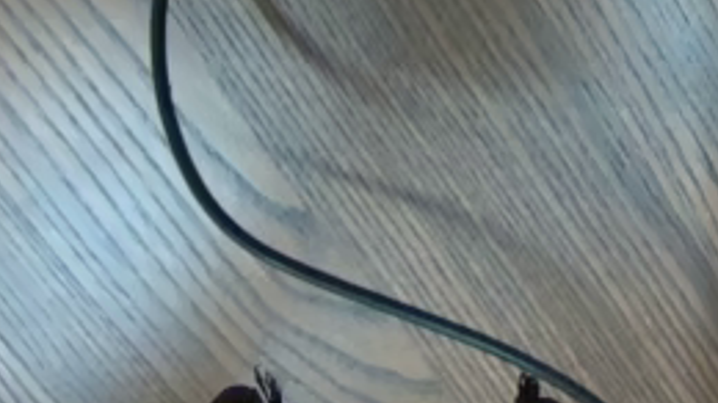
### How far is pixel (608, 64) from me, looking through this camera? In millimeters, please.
238 mm

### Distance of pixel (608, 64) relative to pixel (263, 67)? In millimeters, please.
97 mm

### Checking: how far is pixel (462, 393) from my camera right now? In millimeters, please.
288 mm

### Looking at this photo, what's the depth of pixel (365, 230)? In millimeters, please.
272 mm

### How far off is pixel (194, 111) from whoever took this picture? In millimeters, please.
267 mm

